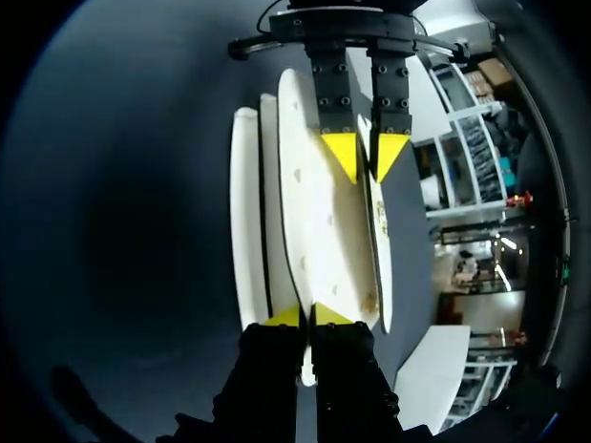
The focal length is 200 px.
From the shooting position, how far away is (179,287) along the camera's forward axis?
10.7cm

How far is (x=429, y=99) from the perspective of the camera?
1.051 ft

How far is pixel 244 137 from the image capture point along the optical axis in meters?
0.147

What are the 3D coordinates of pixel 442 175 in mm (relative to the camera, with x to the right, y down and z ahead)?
(1855, -611, 2040)

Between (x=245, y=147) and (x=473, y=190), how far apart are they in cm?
280.9

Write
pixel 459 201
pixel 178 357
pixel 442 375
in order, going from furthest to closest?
pixel 459 201 > pixel 442 375 > pixel 178 357

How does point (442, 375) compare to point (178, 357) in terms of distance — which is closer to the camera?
point (178, 357)

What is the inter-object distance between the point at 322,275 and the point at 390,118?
11.0 centimetres

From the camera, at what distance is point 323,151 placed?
0.454 feet

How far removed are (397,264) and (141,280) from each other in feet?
1.156

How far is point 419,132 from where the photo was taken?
18.11 inches

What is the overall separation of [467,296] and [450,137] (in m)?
3.109

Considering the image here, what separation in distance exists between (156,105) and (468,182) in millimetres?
2921

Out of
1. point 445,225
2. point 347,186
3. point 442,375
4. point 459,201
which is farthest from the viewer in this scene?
point 445,225

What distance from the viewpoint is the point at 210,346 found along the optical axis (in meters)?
0.111

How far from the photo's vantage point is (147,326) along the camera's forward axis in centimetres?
8.7

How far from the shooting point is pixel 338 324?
0.083m

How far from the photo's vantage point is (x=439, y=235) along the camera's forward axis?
6.679 feet

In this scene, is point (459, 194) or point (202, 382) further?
point (459, 194)

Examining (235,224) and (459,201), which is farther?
(459,201)

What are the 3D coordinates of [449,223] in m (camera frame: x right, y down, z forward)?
(2.063, 0.014, 2.166)

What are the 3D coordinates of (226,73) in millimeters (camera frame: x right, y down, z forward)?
(-67, -139, 146)

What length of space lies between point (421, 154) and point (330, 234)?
10.341ft
